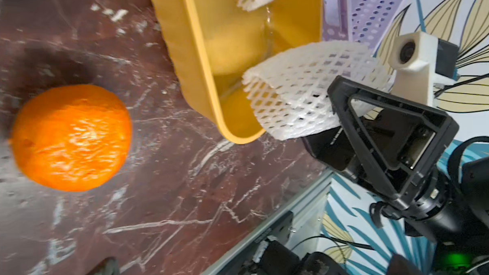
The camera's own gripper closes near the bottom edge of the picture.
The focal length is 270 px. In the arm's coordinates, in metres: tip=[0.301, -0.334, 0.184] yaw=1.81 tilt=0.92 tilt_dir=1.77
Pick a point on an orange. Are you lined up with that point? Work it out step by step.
Orange: at (71, 136)
Spot straight below the gripper: (89, 141)
Error right in the image: about -0.008 m
Error up in the image: about 0.007 m
Image right, in the arm's axes = (cos(yaw), sin(yaw)) = (cos(1.81), sin(1.81)) = (-0.237, 0.972)
Image up, in the arm's axes = (-sin(yaw), cos(yaw)) = (-0.972, -0.237)
Move = error right * image right + error up * image up = -0.008 * (-0.237, 0.972) + 0.007 * (-0.972, -0.237) = (-0.005, -0.009) m
New position = tip + move = (0.301, -0.334) + (-0.005, -0.009) = (0.296, -0.343) m
Length of the move = sqrt((-0.005)^2 + (-0.009)^2) = 0.010 m
Lined up (within 0.02 m)? 0.010 < 0.02, so yes
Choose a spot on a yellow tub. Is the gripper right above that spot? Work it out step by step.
Yellow tub: at (216, 41)
Spot straight below the gripper: (89, 141)
Error right in the image: about 0.144 m
Error up in the image: about 0.020 m
Image right, in the arm's axes = (cos(yaw), sin(yaw)) = (cos(1.81), sin(1.81)) = (-0.237, 0.972)
Image up, in the arm's axes = (-sin(yaw), cos(yaw)) = (-0.972, -0.237)
Move = error right * image right + error up * image up = 0.144 * (-0.237, 0.972) + 0.020 * (-0.972, -0.237) = (-0.054, 0.135) m
New position = tip + move = (0.301, -0.334) + (-0.054, 0.135) = (0.247, -0.199) m
Length of the move = sqrt((-0.054)^2 + 0.135^2) = 0.145 m
Lined up (within 0.02 m)? 0.145 >= 0.02, so no
